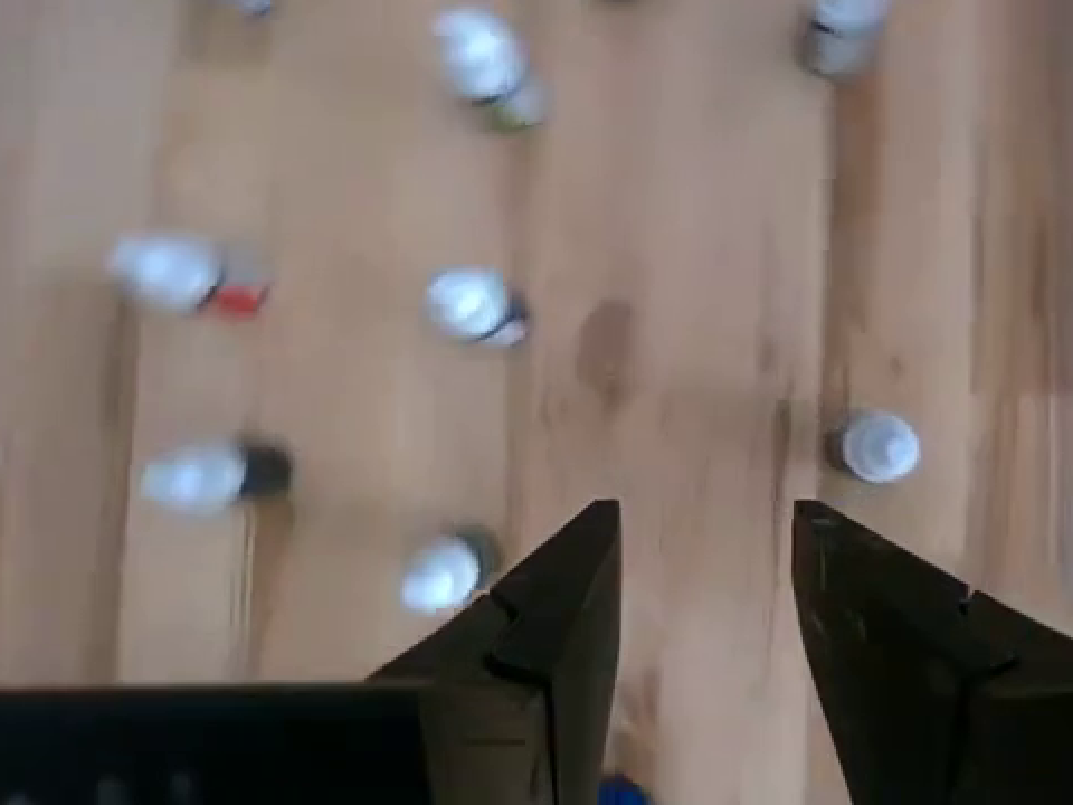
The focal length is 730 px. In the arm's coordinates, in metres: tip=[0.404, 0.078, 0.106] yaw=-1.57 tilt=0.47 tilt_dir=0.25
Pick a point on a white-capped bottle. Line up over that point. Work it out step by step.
White-capped bottle: at (879, 443)
Going straight down, the gripper lands at: (725, 501)
Offset right in the image ~ 0.038 m
Offset up in the image ~ 0.016 m
Image right, in the arm's axes = (cos(yaw), sin(yaw)) = (cos(-1.57), sin(-1.57)) = (0.001, -1.000)
Image up, in the arm's axes = (-sin(yaw), cos(yaw)) = (1.000, 0.001)
Move = offset right * image right + offset up * image up = 0.038 * (0.001, -1.000) + 0.016 * (1.000, 0.001) = (0.016, -0.038) m
Target = tip + move = (0.404, 0.078) + (0.016, -0.038) = (0.420, 0.040) m
Length of the move = sqrt(0.016**2 + (-0.038)**2) = 0.041 m
Lined up before moving (within 0.02 m)? 0.041 >= 0.02, so no
